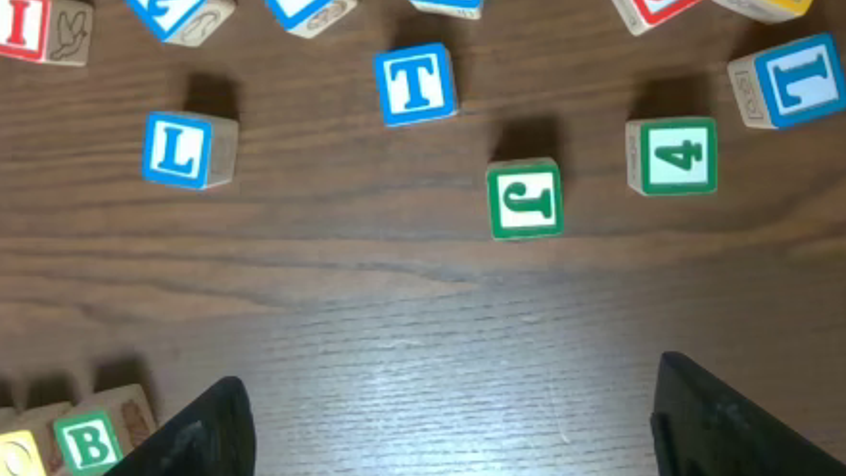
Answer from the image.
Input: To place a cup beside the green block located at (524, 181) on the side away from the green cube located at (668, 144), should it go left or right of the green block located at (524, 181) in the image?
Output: left
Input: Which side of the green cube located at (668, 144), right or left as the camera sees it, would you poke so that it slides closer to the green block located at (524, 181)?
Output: right
